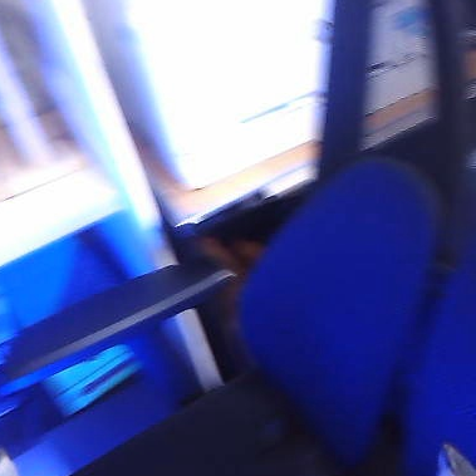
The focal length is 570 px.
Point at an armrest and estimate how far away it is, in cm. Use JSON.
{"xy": [94, 324], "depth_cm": 63.2}
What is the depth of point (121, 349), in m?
0.81
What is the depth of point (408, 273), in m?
0.45
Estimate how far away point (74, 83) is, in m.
0.62
